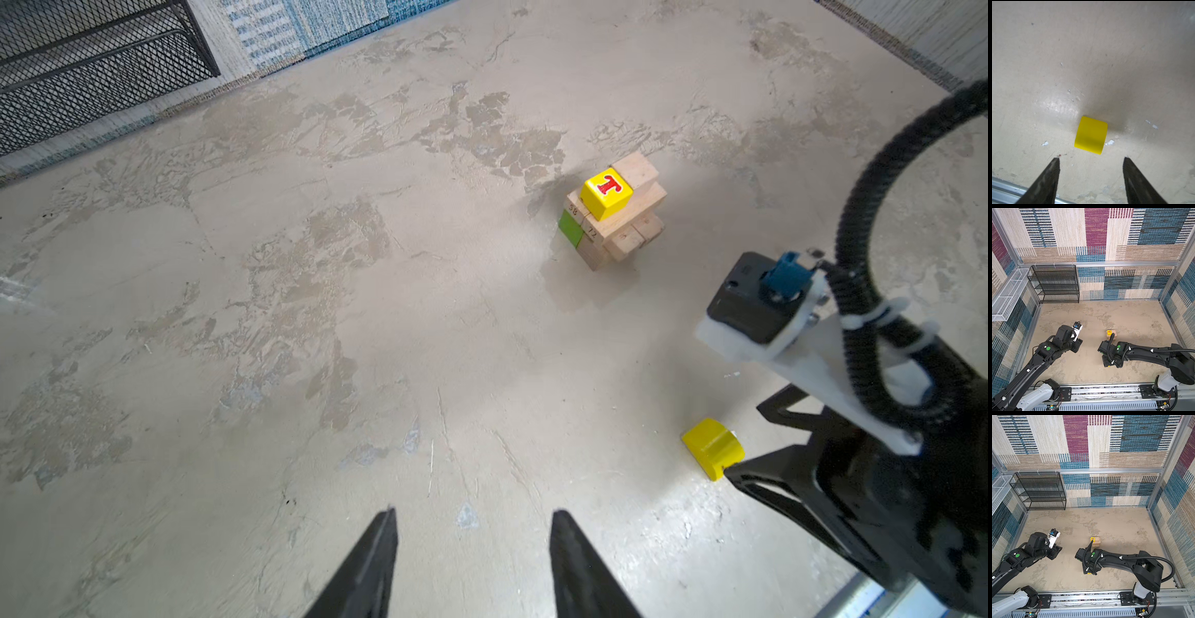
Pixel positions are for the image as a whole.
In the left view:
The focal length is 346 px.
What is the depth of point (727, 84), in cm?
43.3
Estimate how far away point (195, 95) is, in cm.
43.8
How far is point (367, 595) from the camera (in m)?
0.067
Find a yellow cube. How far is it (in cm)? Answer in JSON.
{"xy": [608, 192], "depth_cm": 28.2}
